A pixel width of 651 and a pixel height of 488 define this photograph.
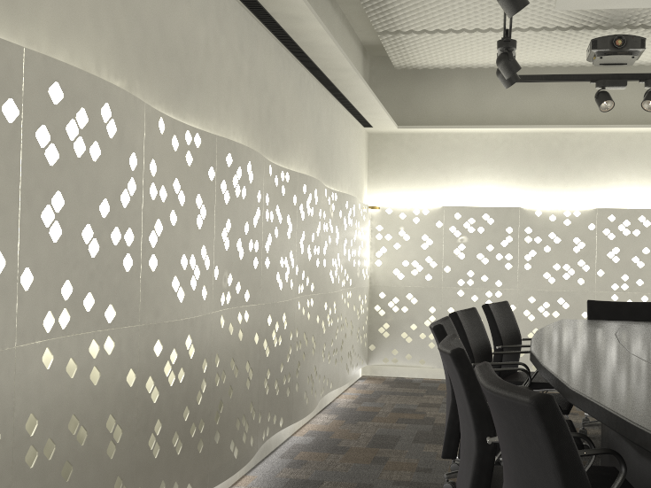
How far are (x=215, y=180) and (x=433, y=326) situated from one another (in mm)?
965

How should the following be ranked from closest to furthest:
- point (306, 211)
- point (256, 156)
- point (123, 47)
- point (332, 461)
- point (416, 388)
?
1. point (123, 47)
2. point (256, 156)
3. point (332, 461)
4. point (306, 211)
5. point (416, 388)

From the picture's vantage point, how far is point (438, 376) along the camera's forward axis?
6.39m

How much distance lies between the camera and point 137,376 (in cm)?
232

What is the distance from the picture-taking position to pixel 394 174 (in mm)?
6509

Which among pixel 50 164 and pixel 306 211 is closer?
pixel 50 164

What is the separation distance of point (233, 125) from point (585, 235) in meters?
3.69

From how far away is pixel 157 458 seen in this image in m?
2.47

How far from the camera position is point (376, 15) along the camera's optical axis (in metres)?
4.92

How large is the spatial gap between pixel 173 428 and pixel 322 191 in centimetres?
231

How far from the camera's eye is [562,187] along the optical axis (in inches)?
245

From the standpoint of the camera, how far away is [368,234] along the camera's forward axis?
250 inches

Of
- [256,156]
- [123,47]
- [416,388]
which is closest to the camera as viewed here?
[123,47]

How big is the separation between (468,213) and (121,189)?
4.36 m

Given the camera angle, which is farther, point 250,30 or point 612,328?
point 612,328

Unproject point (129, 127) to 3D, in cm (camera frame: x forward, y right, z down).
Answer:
(222, -54, -32)

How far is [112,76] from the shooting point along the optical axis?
89.1 inches

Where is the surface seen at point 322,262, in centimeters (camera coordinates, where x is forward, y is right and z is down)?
(468, -1, 11)

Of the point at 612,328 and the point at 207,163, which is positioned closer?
the point at 207,163

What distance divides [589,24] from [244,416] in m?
3.34

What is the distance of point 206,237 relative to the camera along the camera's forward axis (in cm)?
283

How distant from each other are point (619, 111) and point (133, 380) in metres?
4.95

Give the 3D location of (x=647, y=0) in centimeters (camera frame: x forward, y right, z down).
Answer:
(344, 144, -109)
